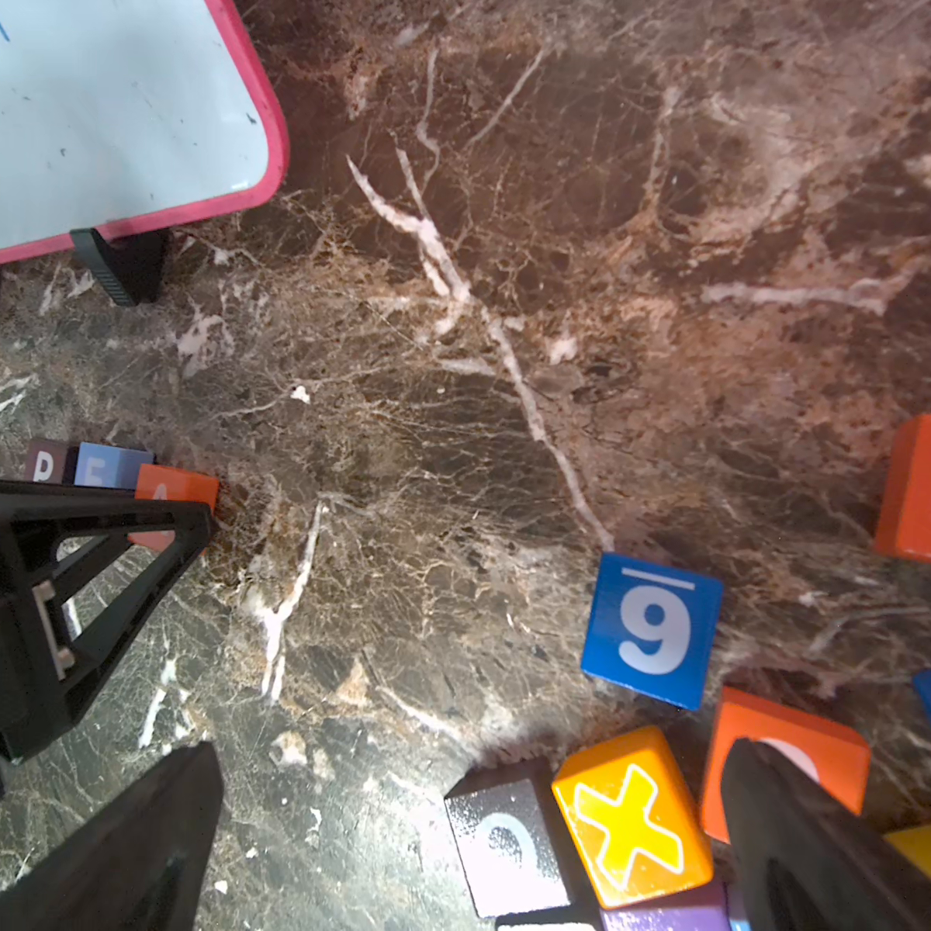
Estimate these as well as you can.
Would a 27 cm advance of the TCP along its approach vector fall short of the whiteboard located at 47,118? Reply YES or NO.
NO.

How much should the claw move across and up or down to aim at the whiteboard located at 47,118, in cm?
Left by 15.2 cm, then up by 11.2 cm.

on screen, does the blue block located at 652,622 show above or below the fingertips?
Above.

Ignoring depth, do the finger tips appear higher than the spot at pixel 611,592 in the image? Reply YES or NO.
NO.

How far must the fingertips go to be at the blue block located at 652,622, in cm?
6.1 cm.

